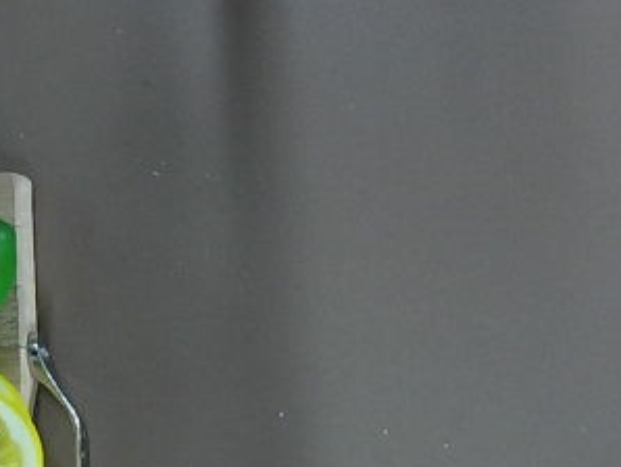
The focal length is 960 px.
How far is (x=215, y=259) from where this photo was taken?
0.362 metres

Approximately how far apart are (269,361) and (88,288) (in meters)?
0.075

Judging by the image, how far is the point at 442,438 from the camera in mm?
354

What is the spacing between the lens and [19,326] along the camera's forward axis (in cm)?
35.0

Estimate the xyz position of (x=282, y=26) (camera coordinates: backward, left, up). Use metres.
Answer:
(-0.365, 0.011, 0.078)

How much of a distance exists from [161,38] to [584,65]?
0.157m

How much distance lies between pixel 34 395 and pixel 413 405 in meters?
0.143

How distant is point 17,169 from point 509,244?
0.188m

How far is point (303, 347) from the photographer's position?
35.8 cm

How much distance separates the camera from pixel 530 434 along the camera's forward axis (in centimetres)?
35.2

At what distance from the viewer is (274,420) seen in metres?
0.358

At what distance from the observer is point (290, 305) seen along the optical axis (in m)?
0.359

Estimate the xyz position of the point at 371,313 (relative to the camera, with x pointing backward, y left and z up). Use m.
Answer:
(-0.357, -0.023, -0.030)

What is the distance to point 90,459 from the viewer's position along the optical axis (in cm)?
36.1

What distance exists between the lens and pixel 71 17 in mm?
370

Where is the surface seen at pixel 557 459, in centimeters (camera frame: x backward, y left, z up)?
(-35.1, -8.9, -8.2)

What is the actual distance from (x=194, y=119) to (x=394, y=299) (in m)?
0.101

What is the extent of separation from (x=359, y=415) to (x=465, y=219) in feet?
0.269
